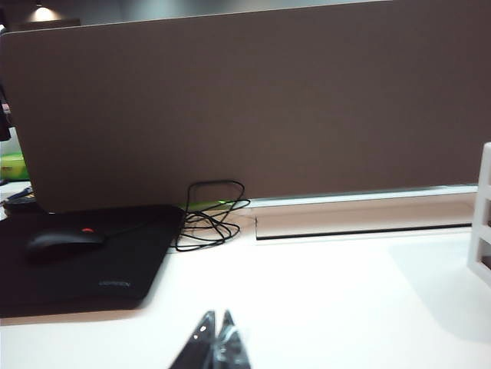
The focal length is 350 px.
For a 100 millimeters opening, is the dark mouse at pixel (54,245) narrow enough?
A: No B: Yes
B
Report the depth value at the dark mouse at pixel (54,245).
A: 190 millimeters B: 305 millimeters C: 490 millimeters
C
